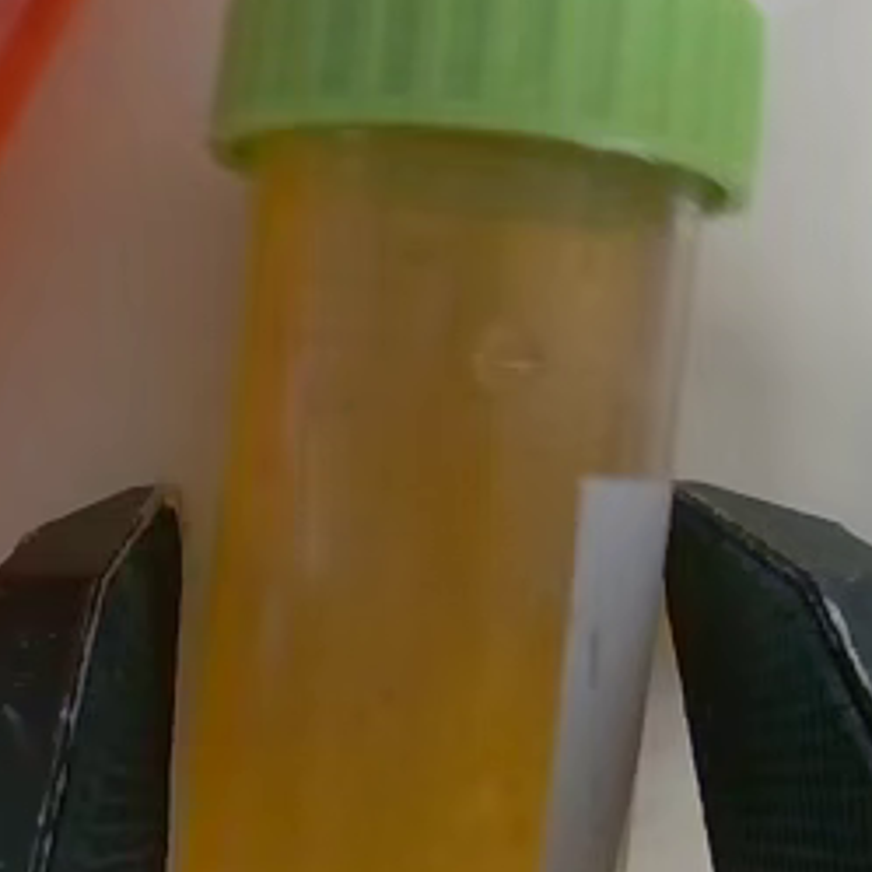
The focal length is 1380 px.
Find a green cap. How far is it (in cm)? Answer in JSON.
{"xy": [569, 40], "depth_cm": 8.2}
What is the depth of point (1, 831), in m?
0.06
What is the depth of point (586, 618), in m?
0.09
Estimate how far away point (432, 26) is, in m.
0.08
